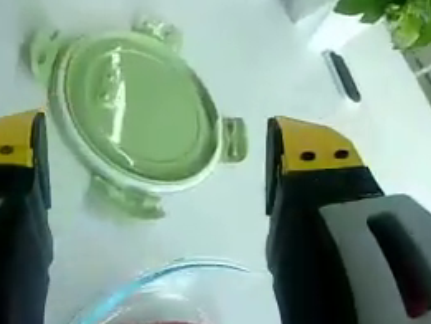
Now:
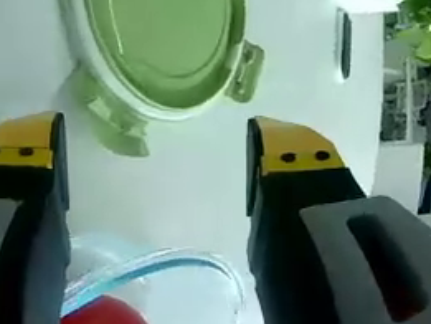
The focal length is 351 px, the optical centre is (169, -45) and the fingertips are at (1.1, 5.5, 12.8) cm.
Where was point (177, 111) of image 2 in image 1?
[182, 182]
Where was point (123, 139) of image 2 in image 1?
[141, 210]
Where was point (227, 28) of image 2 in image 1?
[202, 113]
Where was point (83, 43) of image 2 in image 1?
[89, 160]
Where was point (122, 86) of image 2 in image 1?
[129, 177]
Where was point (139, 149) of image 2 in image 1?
[156, 213]
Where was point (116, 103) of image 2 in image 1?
[126, 188]
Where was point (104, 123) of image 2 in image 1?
[122, 203]
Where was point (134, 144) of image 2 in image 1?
[151, 211]
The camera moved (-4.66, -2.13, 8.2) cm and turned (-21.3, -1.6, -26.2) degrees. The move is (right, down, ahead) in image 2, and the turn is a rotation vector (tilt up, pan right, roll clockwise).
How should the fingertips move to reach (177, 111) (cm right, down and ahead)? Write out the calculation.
Match in image 1: (182, 182)
Lens distortion: too large to triangulate
Depth by eye ≈ 19.1 cm
Right of the camera ≈ 0.5 cm
Down from the camera ≈ 9.1 cm
Offset = (right, down, depth) - fingertips = (0.5, 9.1, 19.1) - (1.1, 5.5, 12.8) = (-0.6, 3.6, 6.3) cm
Would the fingertips close on that exact spot? no
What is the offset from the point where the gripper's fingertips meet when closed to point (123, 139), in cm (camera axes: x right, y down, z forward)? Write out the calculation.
Match in image 1: (141, 210)
Lens distortion: too large to triangulate
Depth by eye ≈ 15.5 cm
Right of the camera ≈ -2.3 cm
Down from the camera ≈ 9.1 cm
Offset = (right, down, depth) - fingertips = (-2.3, 9.1, 15.5) - (1.1, 5.5, 12.8) = (-3.4, 3.6, 2.7) cm
Would the fingertips close on that exact spot? no
